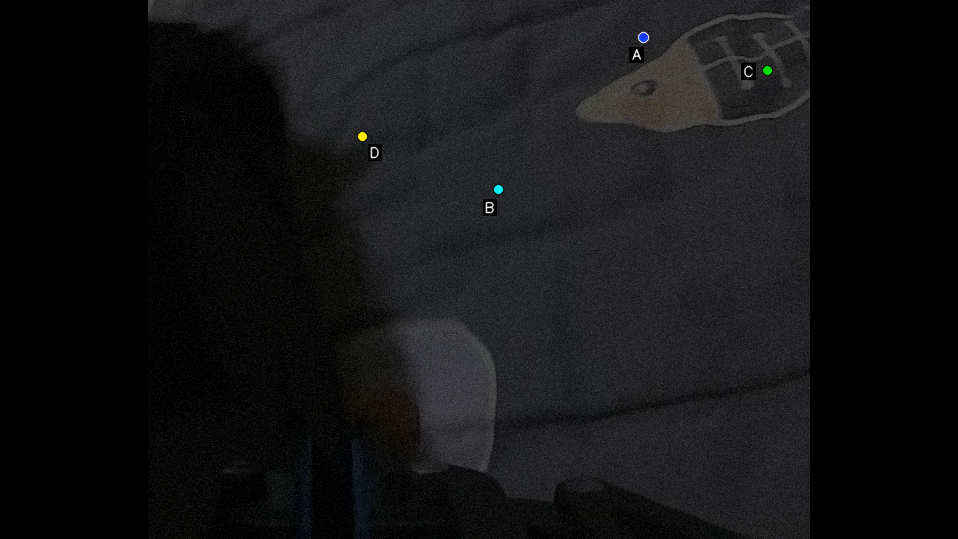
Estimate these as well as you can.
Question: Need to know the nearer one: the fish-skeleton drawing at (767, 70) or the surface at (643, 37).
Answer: The fish-skeleton drawing at (767, 70).

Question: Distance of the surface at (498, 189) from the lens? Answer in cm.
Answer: 23.0 cm.

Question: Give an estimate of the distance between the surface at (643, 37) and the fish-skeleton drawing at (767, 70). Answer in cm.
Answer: 5.4 cm.

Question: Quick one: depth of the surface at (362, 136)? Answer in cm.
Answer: 27.0 cm.

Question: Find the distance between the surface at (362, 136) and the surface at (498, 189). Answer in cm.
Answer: 7.0 cm.

